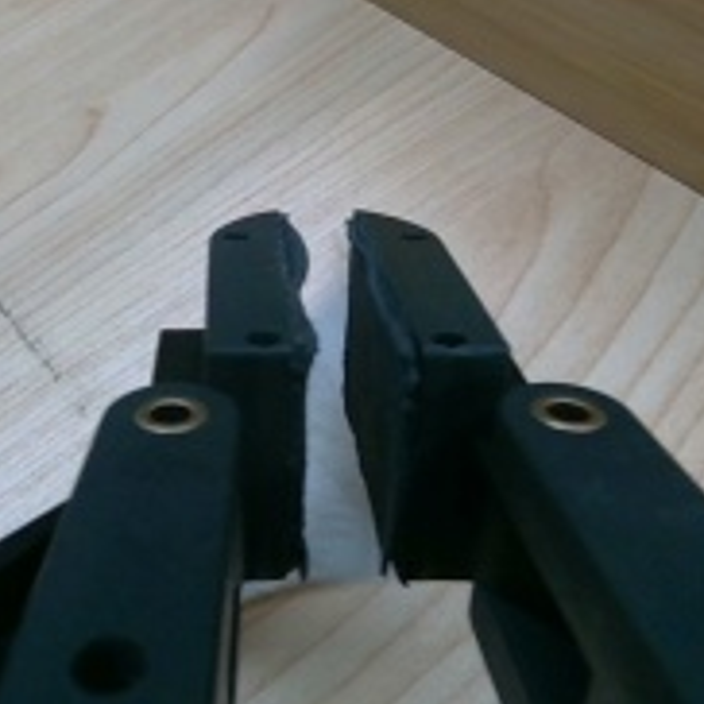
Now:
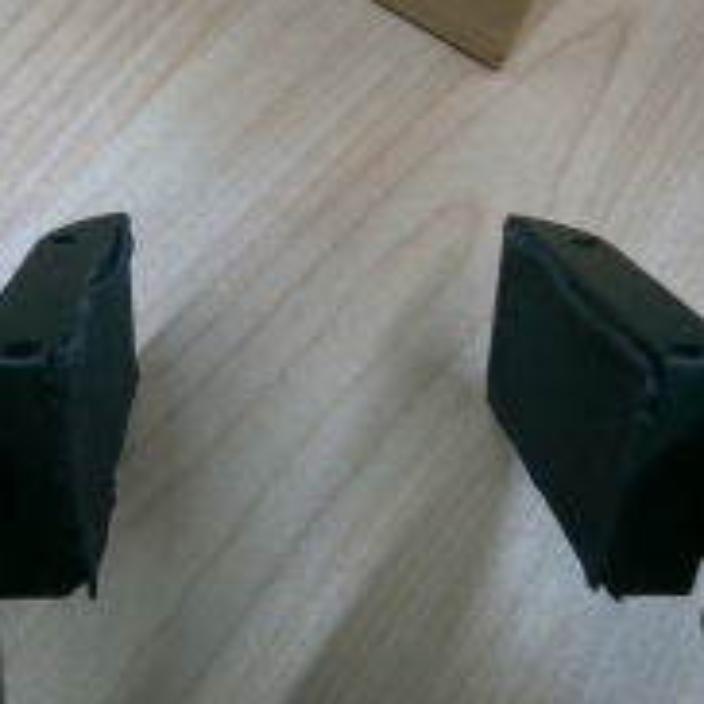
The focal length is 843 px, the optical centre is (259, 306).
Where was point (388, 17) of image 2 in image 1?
out of view
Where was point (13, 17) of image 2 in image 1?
[696, 354]
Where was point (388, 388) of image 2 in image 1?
out of view
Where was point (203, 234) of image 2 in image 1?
out of view
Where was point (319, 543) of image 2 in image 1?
out of view
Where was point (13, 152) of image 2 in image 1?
out of view
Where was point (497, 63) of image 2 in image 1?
out of view
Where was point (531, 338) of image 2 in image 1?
on the gripper
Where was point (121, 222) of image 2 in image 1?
on the gripper
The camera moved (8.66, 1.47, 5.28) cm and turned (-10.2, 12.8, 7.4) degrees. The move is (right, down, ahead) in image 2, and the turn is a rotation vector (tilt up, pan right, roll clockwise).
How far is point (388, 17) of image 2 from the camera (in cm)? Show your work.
Match in image 1: out of view, so can't triangulate
Depth by eye ≈ 13.6 cm
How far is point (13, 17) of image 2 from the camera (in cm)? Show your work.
Match in image 1: (696, 354)
Lens distortion: small
With the camera's turn undone = (696, 354) rotated by (10.2, -12.8, -7.4) degrees = (475, 164)
Disparity in x = 475 - 13 = 462 px
Pixels from centre = 475 - 259 = 216 px
Depth = (focal length · move right - pixels from centre · move ahead) / disparity = (843 · 8.66 - 216 · 5.28) / 462 = (7300.38 - 1140.48) / 462 = 6159.9 / 462 = 13.3 cm
